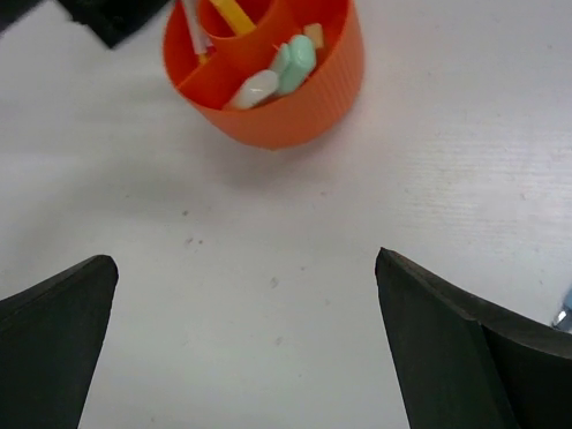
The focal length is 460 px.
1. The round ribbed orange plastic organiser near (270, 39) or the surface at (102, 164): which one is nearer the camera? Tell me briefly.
Pretty sure it's the round ribbed orange plastic organiser near (270, 39).
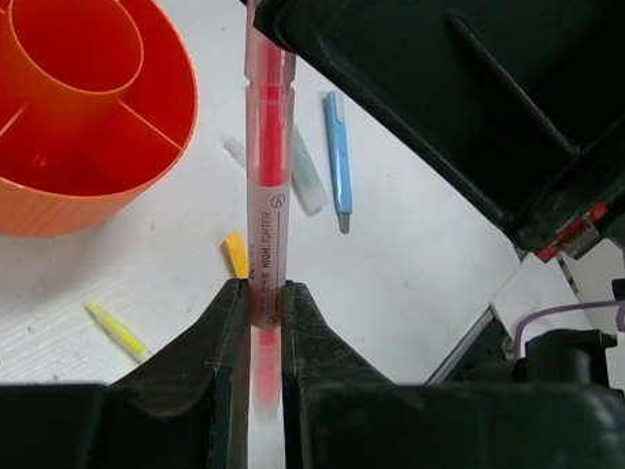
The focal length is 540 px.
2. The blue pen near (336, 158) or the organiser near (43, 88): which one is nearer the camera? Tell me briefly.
Pretty sure it's the organiser.
